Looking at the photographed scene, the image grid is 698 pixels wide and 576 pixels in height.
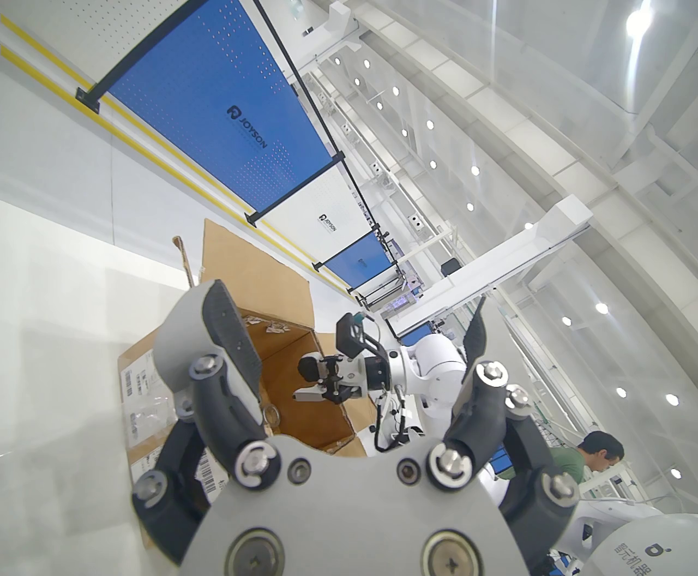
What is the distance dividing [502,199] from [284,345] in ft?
21.180

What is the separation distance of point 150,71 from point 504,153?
593.3 centimetres

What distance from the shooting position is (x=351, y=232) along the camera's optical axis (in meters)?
3.409

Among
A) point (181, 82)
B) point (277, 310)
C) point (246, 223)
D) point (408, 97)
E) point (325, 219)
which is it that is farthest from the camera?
point (408, 97)

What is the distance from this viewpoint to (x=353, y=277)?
4.364 meters

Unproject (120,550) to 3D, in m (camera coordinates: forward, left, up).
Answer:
(0.234, 0.241, -0.270)

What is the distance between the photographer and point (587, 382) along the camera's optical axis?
5.547 m

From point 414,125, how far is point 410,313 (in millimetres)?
4758

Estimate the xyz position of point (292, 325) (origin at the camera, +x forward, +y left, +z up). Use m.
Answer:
(0.518, 0.120, -0.073)

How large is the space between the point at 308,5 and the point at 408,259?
625.9 cm

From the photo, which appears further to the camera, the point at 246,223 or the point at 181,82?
the point at 246,223

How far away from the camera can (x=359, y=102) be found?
22.722 feet

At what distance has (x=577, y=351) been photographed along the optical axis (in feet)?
18.956

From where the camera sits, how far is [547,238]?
14.405 feet

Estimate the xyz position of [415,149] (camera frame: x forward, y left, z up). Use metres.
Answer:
(6.921, -1.666, 3.726)

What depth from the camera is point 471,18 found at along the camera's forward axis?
177.34 inches

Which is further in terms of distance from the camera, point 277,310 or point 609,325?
point 609,325

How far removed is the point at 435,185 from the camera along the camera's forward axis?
694.3cm

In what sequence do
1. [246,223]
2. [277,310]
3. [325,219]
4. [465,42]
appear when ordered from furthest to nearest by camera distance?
[465,42] > [325,219] > [246,223] > [277,310]

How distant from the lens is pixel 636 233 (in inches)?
154.04

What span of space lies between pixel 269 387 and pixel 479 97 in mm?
6671

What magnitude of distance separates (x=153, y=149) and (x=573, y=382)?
8.096 metres

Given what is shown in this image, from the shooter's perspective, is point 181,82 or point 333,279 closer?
point 181,82
